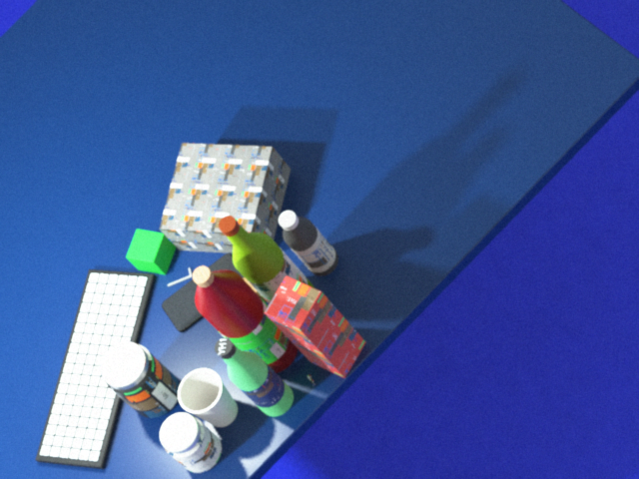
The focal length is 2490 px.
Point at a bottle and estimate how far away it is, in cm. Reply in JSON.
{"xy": [260, 258], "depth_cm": 402.3}
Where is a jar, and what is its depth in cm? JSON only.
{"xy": [190, 442], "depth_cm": 404.8}
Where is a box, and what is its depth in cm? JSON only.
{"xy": [223, 192], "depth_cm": 424.9}
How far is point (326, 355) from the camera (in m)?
4.037
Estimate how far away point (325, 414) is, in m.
5.030
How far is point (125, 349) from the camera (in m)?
4.122
